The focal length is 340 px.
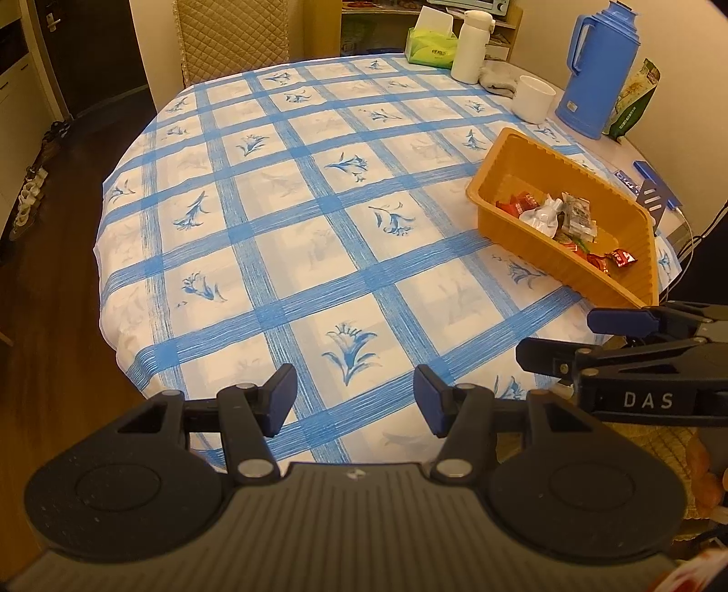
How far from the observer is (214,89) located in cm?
58.3

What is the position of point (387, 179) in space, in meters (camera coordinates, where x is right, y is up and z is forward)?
(0.043, 0.145, 0.435)

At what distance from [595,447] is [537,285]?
13.56 inches

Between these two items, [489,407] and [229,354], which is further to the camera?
[229,354]

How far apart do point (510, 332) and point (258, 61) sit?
1.319 metres

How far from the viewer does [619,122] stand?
0.577 m

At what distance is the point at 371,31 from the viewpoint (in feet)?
4.229

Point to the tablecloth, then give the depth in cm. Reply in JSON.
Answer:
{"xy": [282, 219], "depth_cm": 38.6}

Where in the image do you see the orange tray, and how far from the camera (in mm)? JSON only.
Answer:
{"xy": [510, 201], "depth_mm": 408}

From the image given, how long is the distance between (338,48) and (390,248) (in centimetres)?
105.6

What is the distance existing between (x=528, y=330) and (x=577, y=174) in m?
0.269

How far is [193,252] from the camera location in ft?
1.162

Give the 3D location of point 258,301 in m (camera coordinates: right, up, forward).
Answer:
(-0.096, -0.013, 0.327)

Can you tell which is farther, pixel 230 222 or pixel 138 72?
pixel 138 72

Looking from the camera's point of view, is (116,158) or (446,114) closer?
(446,114)

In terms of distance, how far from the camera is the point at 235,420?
79mm

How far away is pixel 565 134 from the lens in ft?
1.907

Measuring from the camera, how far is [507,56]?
124.3 cm

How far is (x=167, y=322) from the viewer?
1.008ft
